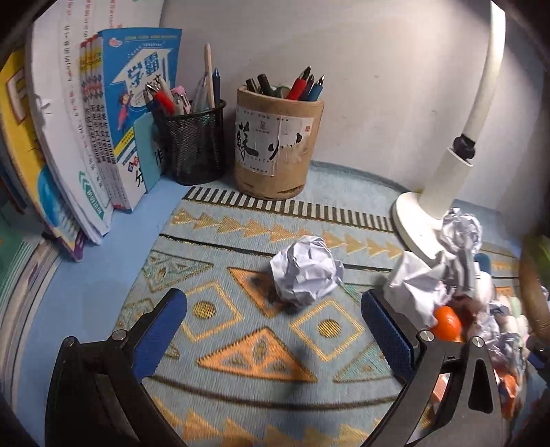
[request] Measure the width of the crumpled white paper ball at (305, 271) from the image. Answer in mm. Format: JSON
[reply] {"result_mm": 49}
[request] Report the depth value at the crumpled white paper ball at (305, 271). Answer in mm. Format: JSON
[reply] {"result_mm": 138}
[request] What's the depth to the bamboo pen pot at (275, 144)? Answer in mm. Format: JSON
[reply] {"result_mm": 200}
